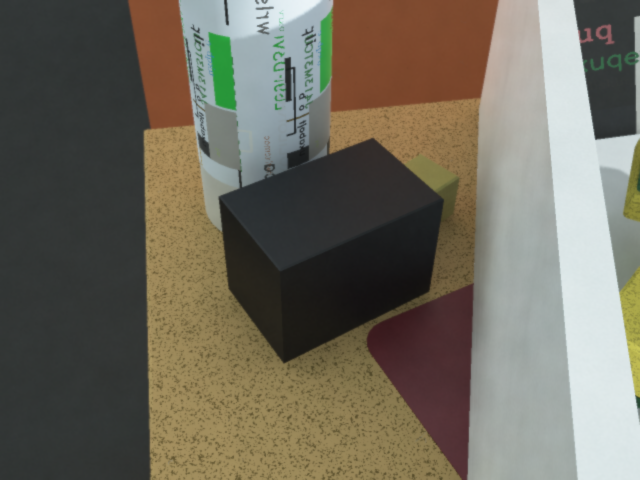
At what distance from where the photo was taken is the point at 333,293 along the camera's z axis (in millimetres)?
363

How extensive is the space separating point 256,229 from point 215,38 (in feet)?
0.30

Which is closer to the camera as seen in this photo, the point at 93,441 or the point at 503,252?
the point at 503,252

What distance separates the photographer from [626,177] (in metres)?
0.48

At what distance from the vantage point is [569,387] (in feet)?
0.54

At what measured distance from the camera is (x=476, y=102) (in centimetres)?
54.8

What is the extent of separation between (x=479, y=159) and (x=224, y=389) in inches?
8.90

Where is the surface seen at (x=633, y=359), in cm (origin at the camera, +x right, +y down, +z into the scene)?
(14.2, 5.4, 34.1)

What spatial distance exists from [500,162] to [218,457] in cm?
18.8

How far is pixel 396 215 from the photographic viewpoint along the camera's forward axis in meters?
0.36

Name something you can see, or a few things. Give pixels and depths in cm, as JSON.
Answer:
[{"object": "box", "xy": [329, 245], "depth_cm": 34.2}]

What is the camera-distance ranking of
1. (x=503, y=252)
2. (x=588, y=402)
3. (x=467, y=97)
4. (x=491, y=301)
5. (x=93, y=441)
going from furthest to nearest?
1. (x=93, y=441)
2. (x=467, y=97)
3. (x=491, y=301)
4. (x=503, y=252)
5. (x=588, y=402)

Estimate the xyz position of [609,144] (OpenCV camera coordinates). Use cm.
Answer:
(19.4, -6.4, 50.8)

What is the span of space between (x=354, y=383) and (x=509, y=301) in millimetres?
121

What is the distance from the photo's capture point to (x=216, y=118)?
38.7 centimetres

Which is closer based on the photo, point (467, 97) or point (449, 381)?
point (449, 381)

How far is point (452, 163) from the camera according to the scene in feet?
1.63

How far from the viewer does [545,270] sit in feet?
0.69
